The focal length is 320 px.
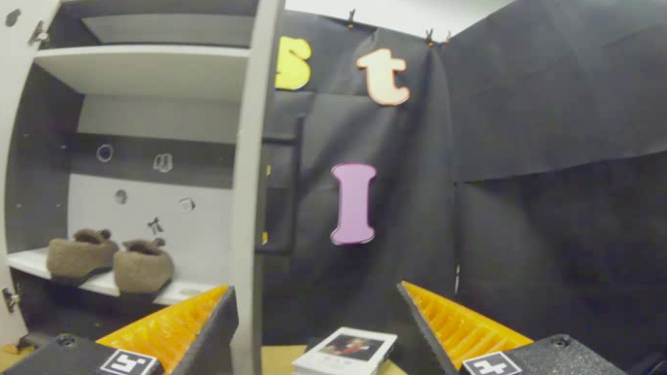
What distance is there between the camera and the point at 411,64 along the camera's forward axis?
3.786 ft

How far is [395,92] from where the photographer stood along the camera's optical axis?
3.666 feet

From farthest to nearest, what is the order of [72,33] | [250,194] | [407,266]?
[407,266] → [72,33] → [250,194]

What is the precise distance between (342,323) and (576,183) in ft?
3.078

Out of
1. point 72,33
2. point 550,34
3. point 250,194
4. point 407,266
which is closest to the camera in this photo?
point 250,194

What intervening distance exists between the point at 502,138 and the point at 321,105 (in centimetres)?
64.2

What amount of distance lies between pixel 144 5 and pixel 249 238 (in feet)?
2.086

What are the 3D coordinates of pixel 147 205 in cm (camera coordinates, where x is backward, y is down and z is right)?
(-64.5, 5.7, -44.1)

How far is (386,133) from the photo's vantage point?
3.541ft

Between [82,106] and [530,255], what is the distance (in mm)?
1438

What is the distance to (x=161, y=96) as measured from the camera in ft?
2.147

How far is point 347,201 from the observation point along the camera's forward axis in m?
1.033

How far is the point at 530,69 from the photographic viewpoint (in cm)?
81.3

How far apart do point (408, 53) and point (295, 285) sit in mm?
1101

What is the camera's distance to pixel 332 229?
1.021 m

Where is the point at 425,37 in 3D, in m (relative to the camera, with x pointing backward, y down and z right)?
(-1.231, -0.770, 0.437)

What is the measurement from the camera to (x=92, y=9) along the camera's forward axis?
420 millimetres

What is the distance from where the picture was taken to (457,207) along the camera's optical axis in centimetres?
112.0

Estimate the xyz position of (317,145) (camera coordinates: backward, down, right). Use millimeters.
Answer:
(-1013, -157, -50)

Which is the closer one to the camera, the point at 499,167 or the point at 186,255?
the point at 186,255

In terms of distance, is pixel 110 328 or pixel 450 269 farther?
pixel 450 269

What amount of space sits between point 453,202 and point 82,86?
128.1 cm
